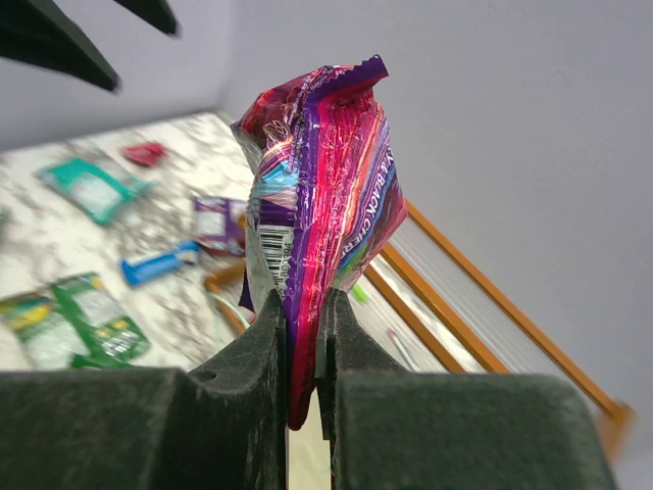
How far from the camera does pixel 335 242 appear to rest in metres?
0.122

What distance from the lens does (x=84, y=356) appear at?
535 millimetres

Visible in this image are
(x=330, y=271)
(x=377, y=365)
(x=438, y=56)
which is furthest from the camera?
(x=438, y=56)

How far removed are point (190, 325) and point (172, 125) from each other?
0.546 meters

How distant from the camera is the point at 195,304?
66.0 cm

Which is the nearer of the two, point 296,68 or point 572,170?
point 572,170

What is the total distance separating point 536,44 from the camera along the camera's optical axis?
1.829 ft

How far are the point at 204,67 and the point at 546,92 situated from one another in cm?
75.9

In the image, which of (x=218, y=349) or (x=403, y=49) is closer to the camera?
(x=218, y=349)

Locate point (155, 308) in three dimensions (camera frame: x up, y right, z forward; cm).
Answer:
(-9.8, -27.3, 63.3)

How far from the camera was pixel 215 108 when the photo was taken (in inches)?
42.46

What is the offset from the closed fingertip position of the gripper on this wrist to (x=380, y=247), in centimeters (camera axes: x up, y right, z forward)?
(1.8, 2.6, 0.2)

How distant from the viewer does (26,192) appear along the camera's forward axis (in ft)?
2.295

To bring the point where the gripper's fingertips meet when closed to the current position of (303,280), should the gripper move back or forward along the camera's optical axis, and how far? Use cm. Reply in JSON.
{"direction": "back", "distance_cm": 3.3}

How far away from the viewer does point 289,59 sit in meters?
0.871

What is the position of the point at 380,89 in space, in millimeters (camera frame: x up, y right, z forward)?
(295, 97, 750)

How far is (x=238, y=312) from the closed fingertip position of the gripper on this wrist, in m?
0.526

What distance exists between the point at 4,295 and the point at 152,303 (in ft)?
0.654

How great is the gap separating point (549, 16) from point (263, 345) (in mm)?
637

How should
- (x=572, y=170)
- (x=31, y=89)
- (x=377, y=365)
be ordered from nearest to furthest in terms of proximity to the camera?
(x=377, y=365), (x=572, y=170), (x=31, y=89)

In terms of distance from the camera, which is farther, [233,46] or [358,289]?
[233,46]

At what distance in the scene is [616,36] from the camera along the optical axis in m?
0.499

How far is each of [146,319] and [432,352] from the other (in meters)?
0.430

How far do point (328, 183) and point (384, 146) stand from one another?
35 mm

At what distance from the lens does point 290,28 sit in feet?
2.741

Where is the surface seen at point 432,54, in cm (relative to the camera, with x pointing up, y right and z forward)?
(31.8, 17.1, 66.0)

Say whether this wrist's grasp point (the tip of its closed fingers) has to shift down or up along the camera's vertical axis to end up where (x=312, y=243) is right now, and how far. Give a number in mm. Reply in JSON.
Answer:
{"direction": "up", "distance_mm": 19}
